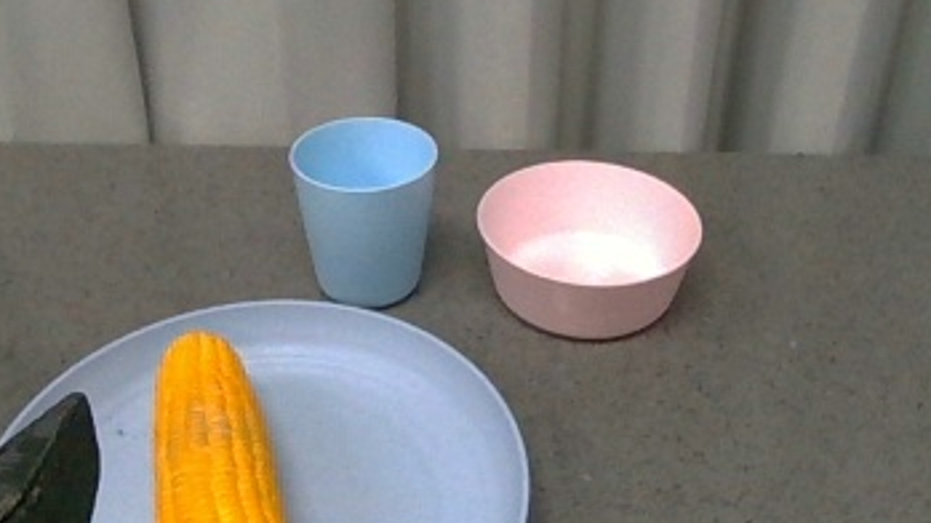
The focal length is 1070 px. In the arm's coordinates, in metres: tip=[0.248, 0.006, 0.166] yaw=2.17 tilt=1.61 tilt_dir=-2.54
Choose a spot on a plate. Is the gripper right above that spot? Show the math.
Plate: pixel (398, 465)
Going straight down, the gripper lands: below the image
Error right in the image ≈ -0.026 m
Error up in the image ≈ 0.278 m
Image right, in the arm's axes = (cos(yaw), sin(yaw)) = (cos(2.17), sin(2.17)) = (-0.564, 0.826)
Image up, in the arm's axes = (-sin(yaw), cos(yaw)) = (-0.826, -0.564)
Move = error right * image right + error up * image up = -0.026 * (-0.564, 0.826) + 0.278 * (-0.826, -0.564) = (-0.215, -0.178) m
Target = tip + move = (0.248, 0.006) + (-0.215, -0.178) = (0.033, -0.172) m
Length of the move = sqrt((-0.215)^2 + (-0.178)^2) = 0.279 m
Lined up (within 0.02 m)? 0.279 >= 0.02, so no
